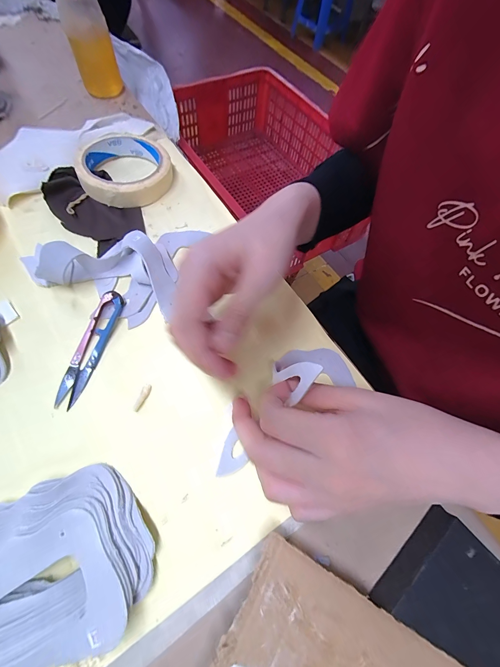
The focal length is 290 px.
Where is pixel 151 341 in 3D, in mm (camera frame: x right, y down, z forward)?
(-86, 7, 256)

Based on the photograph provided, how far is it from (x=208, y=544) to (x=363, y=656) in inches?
4.04

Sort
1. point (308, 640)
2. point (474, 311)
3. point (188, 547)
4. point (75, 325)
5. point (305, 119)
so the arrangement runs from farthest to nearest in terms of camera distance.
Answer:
point (305, 119)
point (75, 325)
point (474, 311)
point (188, 547)
point (308, 640)

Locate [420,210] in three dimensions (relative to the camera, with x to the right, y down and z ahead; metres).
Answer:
(0.137, -0.099, 0.236)

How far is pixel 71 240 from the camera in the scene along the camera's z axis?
11.51 inches

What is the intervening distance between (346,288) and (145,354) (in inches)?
11.45

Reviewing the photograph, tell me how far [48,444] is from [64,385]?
43 mm

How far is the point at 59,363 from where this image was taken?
0.237 metres

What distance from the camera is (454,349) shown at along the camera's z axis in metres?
0.246

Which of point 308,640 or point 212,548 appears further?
point 212,548

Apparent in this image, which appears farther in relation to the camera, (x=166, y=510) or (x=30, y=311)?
(x=30, y=311)

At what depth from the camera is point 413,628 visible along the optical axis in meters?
0.167

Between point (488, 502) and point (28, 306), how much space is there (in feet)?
1.196

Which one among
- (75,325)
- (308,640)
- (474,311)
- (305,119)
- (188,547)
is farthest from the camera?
(305,119)

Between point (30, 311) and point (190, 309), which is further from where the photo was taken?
point (30, 311)

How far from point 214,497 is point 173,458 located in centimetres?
4.0

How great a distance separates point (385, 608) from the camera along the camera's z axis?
172 mm

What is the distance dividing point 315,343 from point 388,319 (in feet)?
0.294

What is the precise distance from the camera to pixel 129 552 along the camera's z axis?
0.179m

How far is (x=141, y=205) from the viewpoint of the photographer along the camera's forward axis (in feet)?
1.057

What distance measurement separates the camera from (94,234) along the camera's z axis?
29.8cm

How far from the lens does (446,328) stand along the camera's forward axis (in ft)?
0.816

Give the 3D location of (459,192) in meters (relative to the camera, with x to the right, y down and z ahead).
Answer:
(0.148, -0.099, 0.207)
